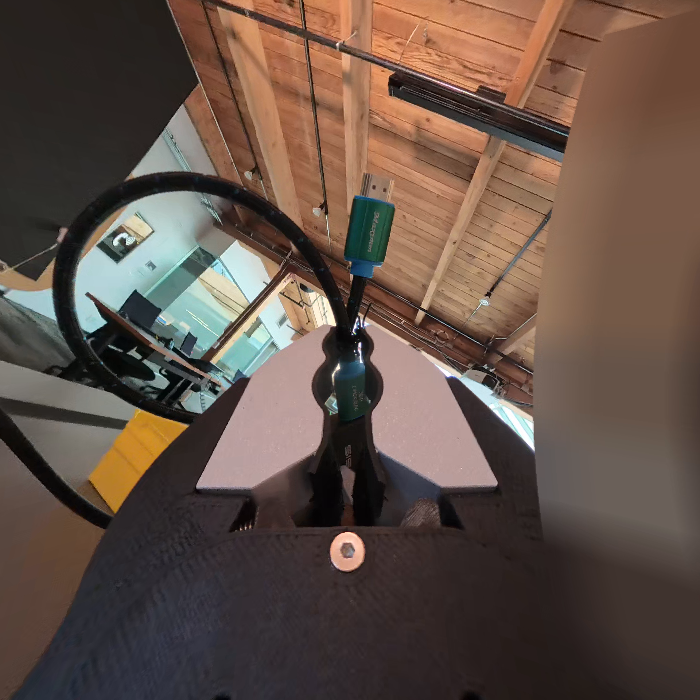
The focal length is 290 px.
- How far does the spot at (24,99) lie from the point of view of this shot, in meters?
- 0.317 m
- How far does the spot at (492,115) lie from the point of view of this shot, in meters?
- 1.808 m
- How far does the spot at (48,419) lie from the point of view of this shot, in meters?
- 0.458 m
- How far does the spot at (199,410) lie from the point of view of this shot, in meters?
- 4.402 m
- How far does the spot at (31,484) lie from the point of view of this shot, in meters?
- 0.320 m
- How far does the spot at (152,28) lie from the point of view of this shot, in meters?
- 0.424 m
